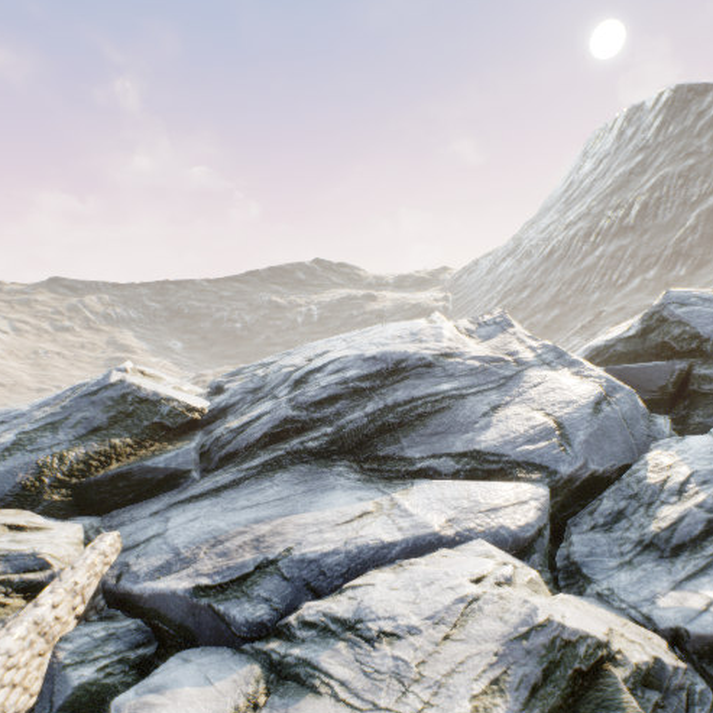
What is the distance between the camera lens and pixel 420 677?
500 centimetres

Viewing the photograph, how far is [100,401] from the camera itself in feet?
48.7

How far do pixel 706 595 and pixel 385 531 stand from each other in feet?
19.1

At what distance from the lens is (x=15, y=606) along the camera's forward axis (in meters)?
8.62

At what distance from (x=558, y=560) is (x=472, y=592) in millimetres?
5422

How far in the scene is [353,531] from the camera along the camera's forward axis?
918 cm

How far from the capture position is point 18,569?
899 cm

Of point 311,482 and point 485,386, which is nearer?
point 311,482

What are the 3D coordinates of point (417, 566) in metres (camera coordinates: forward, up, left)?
(7.65, -3.64, -1.06)

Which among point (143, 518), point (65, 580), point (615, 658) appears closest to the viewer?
point (615, 658)

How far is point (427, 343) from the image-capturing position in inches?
659

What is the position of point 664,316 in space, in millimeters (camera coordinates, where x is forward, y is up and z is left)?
(17054, 1440, -11554)

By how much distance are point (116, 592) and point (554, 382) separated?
40.7ft

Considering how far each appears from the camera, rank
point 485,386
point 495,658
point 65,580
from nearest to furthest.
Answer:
1. point 495,658
2. point 65,580
3. point 485,386

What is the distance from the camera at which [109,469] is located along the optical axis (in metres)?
13.9

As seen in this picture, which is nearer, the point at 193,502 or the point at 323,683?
the point at 323,683

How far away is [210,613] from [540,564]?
21.4 feet

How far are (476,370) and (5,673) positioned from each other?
12991mm

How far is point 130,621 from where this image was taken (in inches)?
362

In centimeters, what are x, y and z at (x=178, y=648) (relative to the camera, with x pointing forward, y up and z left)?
(876, -577, 348)

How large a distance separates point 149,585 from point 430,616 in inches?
233

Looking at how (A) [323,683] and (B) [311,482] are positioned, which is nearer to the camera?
(A) [323,683]

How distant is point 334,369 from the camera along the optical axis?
16.2m
